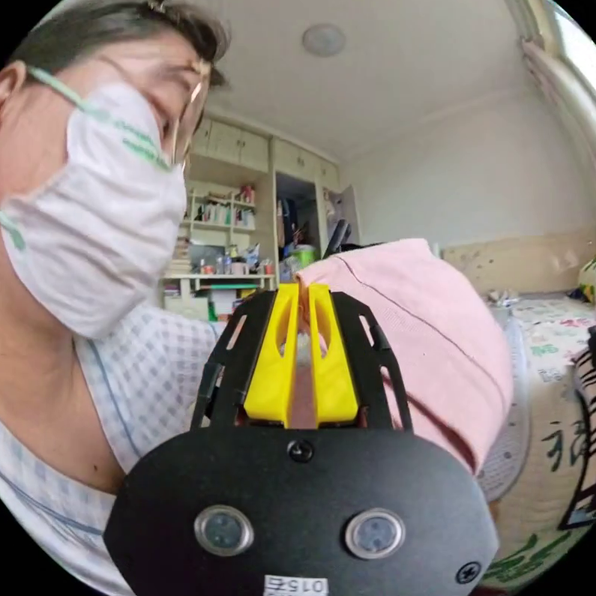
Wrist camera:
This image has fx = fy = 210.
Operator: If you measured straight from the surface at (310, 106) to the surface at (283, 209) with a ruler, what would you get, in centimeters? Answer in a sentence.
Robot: The vector from the surface at (310, 106) to the surface at (283, 209) has a length of 147.9 cm.
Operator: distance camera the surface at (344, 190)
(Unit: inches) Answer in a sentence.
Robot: The surface at (344, 190) appears at a camera distance of 126.4 in.
